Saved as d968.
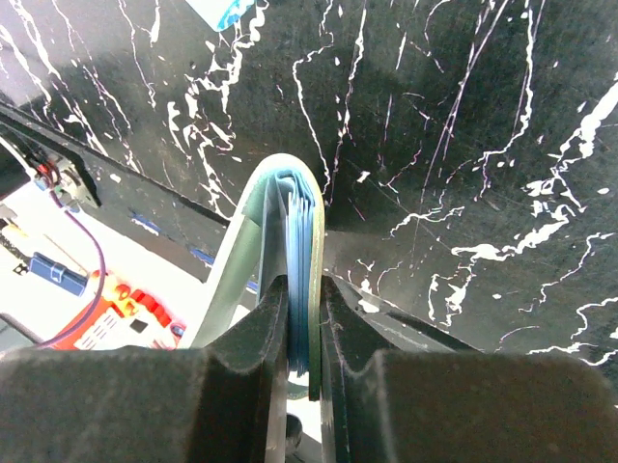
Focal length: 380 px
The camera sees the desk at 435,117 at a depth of 133 millimetres.
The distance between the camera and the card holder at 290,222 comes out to 117 millimetres.
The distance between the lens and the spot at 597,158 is 115 millimetres.
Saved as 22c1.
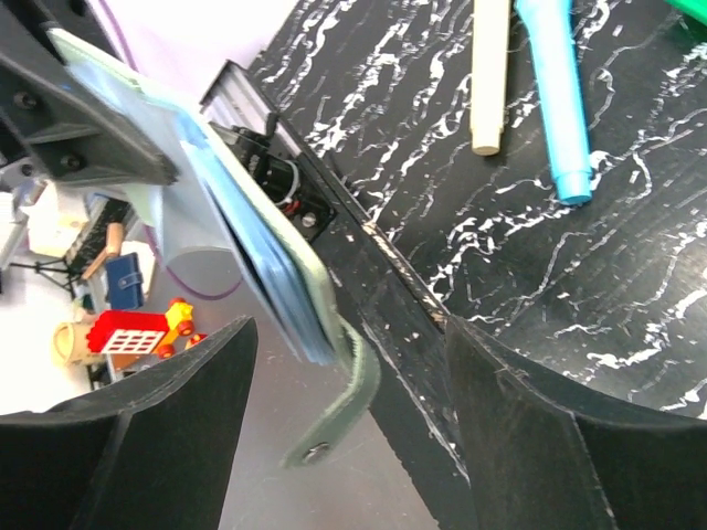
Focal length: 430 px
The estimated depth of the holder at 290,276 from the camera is 123 millimetres.
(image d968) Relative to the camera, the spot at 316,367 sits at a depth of 112 millimetres.
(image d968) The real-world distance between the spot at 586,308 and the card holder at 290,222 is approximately 134 millimetres.
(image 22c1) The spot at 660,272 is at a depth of 337 millimetres.
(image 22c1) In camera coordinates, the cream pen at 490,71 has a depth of 424 millimetres.
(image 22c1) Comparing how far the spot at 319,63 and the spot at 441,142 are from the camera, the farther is the spot at 319,63.
